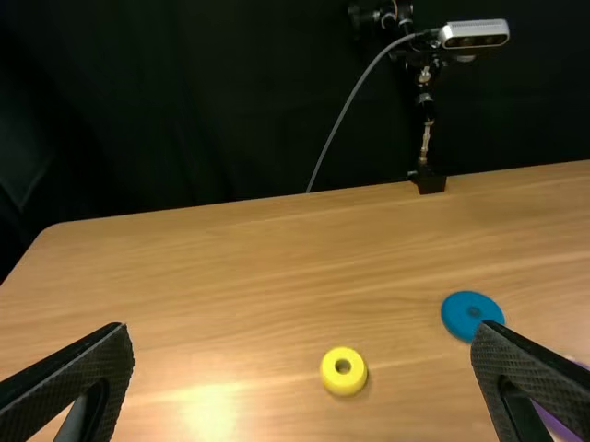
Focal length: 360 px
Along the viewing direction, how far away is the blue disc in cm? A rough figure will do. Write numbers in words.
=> forty-one centimetres
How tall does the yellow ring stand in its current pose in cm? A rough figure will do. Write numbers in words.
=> two centimetres
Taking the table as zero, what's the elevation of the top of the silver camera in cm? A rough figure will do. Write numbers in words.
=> twenty-seven centimetres
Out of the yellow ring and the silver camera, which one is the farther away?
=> the silver camera
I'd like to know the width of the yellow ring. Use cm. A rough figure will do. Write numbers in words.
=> five centimetres
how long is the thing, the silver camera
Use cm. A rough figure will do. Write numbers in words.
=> nine centimetres
